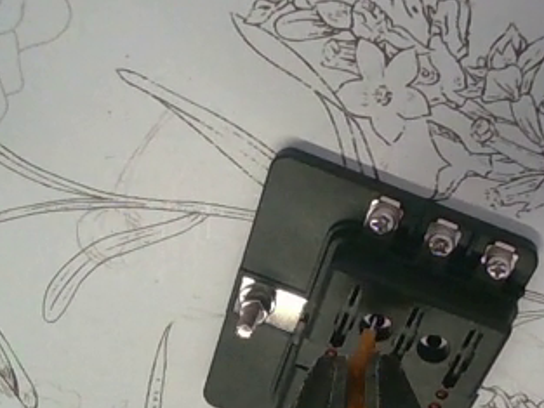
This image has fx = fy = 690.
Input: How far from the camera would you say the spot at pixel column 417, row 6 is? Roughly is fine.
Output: 0.15 m
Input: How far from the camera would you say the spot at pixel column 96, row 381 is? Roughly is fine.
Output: 0.22 m
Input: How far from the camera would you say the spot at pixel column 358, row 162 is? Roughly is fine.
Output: 0.17 m
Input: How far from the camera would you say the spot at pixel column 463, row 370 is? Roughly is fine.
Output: 0.16 m
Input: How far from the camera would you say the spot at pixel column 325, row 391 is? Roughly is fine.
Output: 0.11 m
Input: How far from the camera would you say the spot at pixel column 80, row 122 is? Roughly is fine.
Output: 0.18 m
